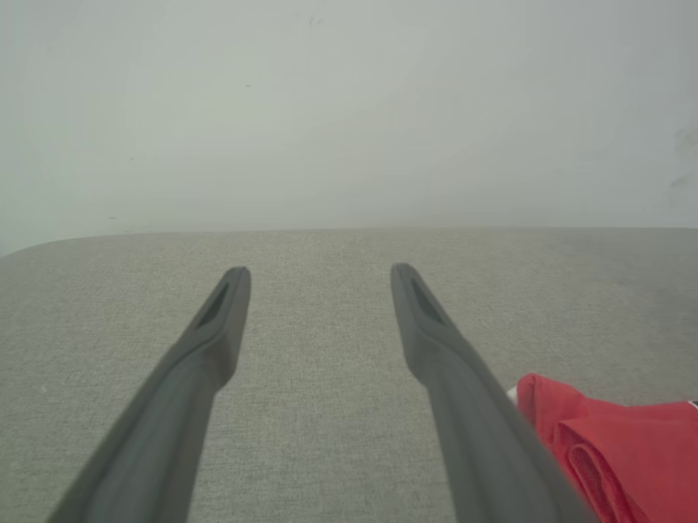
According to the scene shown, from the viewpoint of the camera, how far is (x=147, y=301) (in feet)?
1.07

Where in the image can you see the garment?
[659,451]

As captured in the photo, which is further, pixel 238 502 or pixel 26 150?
pixel 26 150

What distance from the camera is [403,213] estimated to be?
69.8 cm

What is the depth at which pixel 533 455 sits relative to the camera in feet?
0.19

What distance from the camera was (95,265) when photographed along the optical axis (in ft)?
1.26

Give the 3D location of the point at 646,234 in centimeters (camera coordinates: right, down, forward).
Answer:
(42.2, -3.8, 50.5)

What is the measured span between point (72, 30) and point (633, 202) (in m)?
1.07

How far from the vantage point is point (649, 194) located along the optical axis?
740 mm

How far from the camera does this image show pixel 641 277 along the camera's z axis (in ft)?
1.28

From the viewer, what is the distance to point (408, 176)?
2.168ft

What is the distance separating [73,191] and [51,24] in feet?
0.90

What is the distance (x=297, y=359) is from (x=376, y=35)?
1.663ft

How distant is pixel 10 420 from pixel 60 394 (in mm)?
30

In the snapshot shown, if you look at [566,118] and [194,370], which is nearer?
[194,370]

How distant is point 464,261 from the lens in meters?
0.41

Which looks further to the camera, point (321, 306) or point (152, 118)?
point (152, 118)

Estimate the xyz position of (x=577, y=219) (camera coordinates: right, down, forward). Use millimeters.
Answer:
(481, -90, 752)
